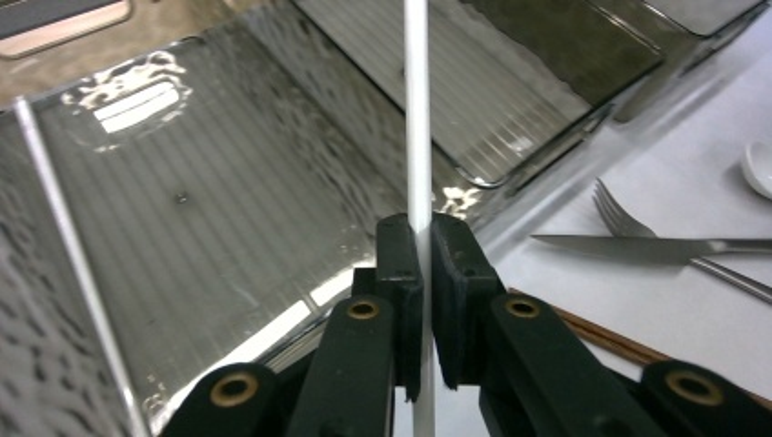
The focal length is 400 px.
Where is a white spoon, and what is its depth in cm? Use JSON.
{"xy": [756, 159], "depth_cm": 26.8}
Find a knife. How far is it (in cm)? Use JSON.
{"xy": [663, 250], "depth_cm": 24.3}
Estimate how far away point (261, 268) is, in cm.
22.5
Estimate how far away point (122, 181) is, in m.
0.244
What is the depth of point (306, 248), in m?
0.233
